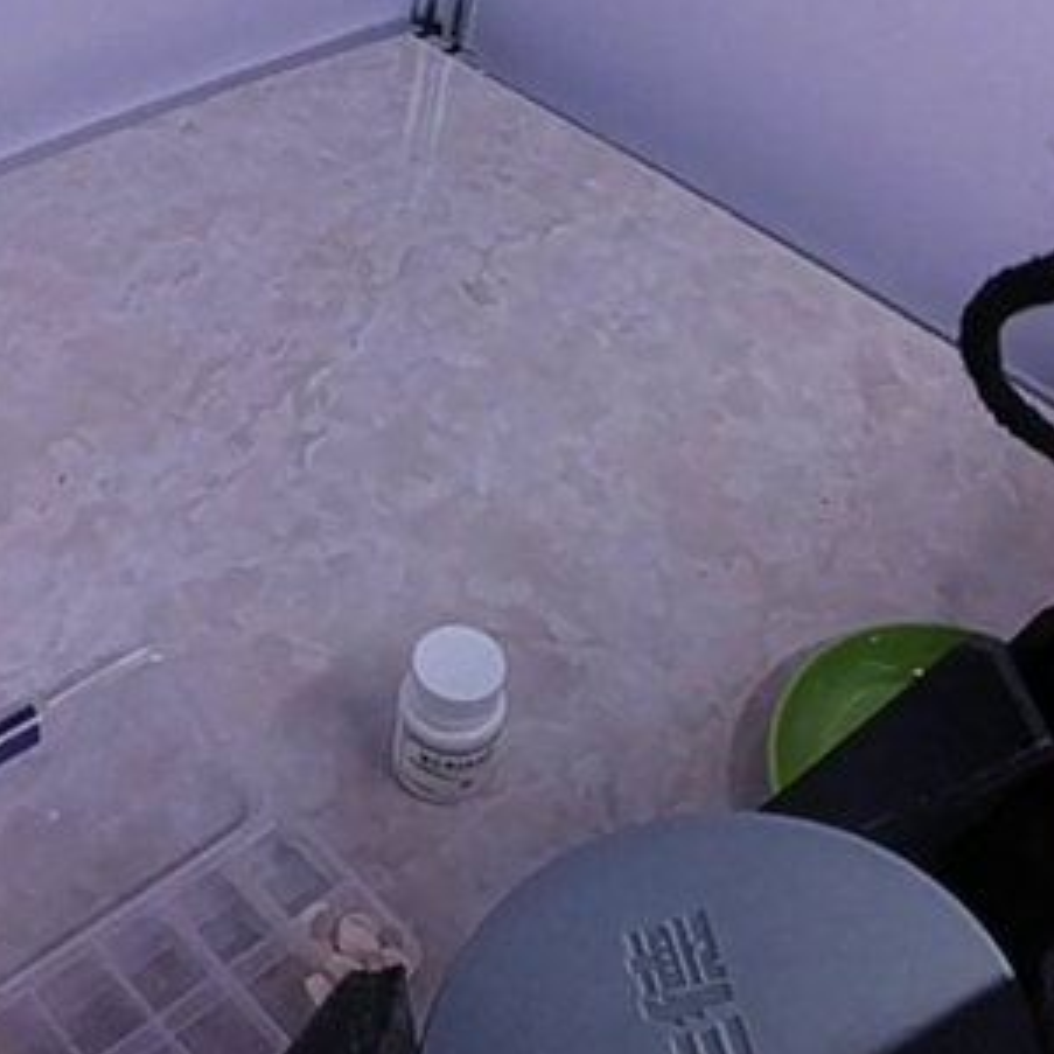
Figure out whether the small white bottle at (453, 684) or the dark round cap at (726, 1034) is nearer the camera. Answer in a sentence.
The dark round cap is the nearer one.

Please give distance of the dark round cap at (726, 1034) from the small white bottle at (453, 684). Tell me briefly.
28.9 centimeters or so.

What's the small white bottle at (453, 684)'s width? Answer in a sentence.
My estimate is 3.1 centimeters.

